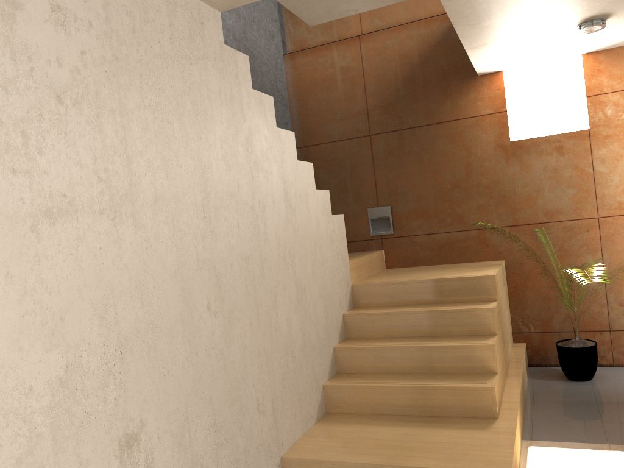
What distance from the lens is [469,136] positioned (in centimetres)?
469

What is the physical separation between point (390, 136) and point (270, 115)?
207cm

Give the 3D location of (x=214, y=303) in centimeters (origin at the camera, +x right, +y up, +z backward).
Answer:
(-44, -31, -243)

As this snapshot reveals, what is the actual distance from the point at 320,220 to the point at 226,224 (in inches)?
46.8

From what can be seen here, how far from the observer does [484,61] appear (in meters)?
4.20

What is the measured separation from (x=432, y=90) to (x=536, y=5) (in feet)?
5.48

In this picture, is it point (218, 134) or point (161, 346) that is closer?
point (161, 346)

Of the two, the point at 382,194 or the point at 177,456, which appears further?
the point at 382,194

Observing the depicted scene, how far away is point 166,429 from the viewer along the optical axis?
206 cm

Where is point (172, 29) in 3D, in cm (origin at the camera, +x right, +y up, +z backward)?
(-61, 89, -234)

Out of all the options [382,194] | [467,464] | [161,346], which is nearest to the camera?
[161,346]

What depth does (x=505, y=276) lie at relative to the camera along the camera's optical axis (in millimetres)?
4566

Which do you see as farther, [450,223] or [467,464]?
[450,223]

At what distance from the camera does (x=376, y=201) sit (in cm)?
505

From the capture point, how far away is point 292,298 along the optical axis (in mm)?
3164

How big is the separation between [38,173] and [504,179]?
12.7 ft

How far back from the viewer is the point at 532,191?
178 inches

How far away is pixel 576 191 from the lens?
4.39 meters

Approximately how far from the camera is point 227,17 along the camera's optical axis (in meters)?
4.40

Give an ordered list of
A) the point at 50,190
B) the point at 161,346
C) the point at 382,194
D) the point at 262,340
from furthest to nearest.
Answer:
1. the point at 382,194
2. the point at 262,340
3. the point at 161,346
4. the point at 50,190

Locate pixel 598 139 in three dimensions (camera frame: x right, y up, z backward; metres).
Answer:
(2.28, 0.76, -4.31)

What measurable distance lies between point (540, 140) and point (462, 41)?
1.31m

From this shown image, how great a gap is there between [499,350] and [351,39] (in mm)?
3130
